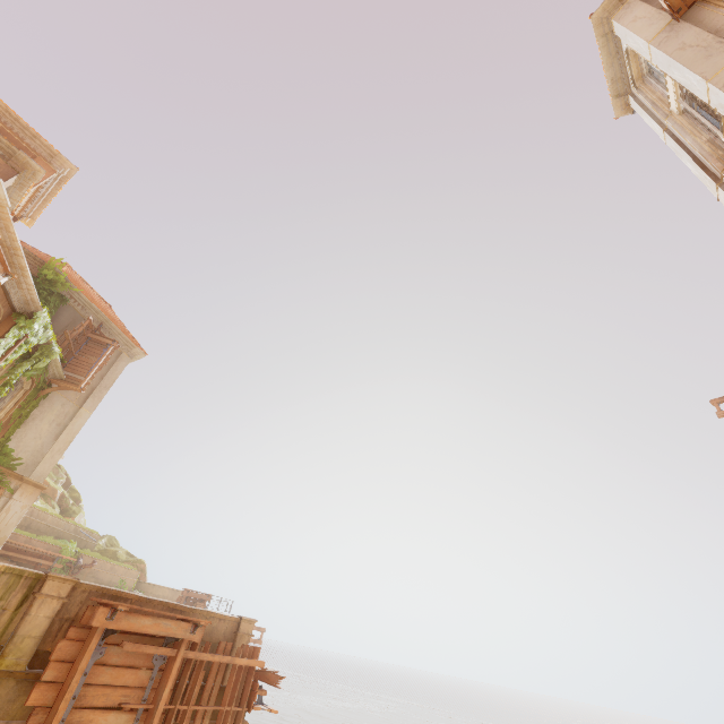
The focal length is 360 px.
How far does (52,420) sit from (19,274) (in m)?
8.68

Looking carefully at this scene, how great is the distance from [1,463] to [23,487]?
4.63 feet

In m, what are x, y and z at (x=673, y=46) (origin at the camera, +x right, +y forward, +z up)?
(8.19, 9.52, 8.28)

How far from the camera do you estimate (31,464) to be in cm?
1675

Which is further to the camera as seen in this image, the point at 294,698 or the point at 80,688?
the point at 294,698

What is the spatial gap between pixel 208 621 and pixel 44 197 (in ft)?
73.1

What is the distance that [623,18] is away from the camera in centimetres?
1220

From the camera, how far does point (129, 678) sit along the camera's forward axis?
7.80 m

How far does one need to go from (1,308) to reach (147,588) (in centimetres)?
2790

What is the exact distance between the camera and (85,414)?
62.5ft

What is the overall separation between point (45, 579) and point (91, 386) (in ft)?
49.8

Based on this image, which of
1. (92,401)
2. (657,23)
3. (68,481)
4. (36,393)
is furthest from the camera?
(68,481)

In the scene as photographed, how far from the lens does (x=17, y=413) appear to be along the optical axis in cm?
1611

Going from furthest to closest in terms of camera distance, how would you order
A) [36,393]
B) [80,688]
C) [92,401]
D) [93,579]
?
[93,579], [92,401], [36,393], [80,688]

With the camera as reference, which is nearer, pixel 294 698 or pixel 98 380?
pixel 98 380

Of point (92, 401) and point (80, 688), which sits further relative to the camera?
point (92, 401)

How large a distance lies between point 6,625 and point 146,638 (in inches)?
106

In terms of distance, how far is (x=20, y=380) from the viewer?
16.0 metres

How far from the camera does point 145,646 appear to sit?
7.98 meters

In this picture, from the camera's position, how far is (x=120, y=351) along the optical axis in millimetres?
21281

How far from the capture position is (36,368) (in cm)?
1597

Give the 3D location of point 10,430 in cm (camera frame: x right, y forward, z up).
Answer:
(-1540, 1587, -300)

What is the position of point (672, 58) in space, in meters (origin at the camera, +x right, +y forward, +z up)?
(8.03, 9.36, 7.85)
